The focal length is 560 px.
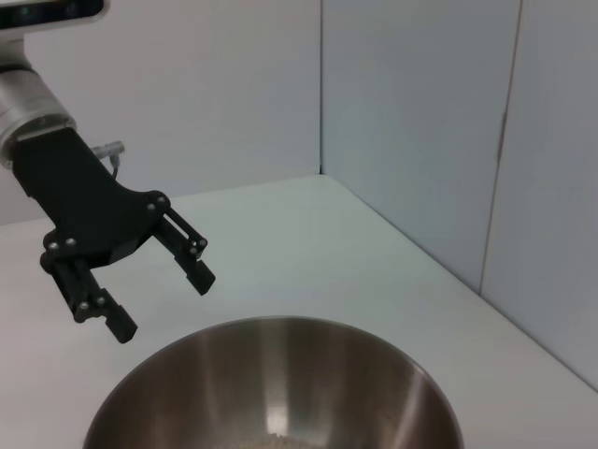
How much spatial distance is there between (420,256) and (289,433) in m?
0.333

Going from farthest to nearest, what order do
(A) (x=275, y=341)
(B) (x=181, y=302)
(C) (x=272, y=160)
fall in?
1. (C) (x=272, y=160)
2. (B) (x=181, y=302)
3. (A) (x=275, y=341)

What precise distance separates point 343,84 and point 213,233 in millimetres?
289

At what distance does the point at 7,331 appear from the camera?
60.7cm

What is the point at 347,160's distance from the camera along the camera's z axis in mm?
869

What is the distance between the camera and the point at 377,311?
605 mm

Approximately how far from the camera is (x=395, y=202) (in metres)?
0.767

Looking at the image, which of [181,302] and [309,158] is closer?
[181,302]

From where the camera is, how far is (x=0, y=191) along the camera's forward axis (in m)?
0.807

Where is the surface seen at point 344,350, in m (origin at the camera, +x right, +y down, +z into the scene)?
(0.029, 0.093, 0.421)

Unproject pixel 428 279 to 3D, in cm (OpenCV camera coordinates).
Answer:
(14.3, 6.2, 65.8)

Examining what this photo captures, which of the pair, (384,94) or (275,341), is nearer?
(275,341)

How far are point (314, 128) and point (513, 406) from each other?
1.863 ft

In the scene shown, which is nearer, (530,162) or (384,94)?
(530,162)

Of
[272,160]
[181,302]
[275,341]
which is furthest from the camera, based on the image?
[272,160]

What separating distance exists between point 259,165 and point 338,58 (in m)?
0.212

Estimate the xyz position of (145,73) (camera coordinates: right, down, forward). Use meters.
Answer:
(-0.224, -0.214, 0.799)

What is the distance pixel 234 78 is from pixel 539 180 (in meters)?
0.491

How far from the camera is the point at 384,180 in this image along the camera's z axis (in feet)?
2.563

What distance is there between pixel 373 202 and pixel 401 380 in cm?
44.8

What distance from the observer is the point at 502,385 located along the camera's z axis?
50.1 cm

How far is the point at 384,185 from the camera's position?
78.4cm

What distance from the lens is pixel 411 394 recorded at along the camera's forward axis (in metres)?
0.388
